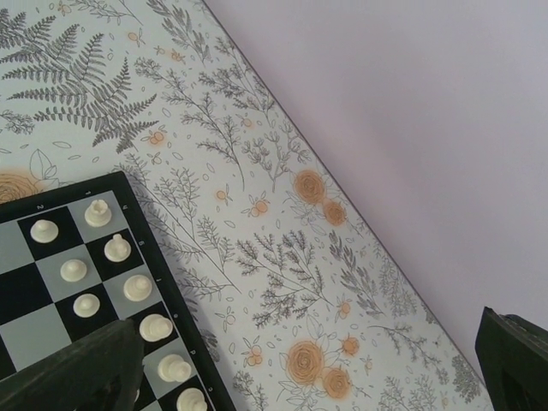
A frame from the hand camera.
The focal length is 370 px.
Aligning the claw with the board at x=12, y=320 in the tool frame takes 19.9 centimeters to the left and 9.6 centimeters down.
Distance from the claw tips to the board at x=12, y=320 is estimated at 24.5 centimeters.
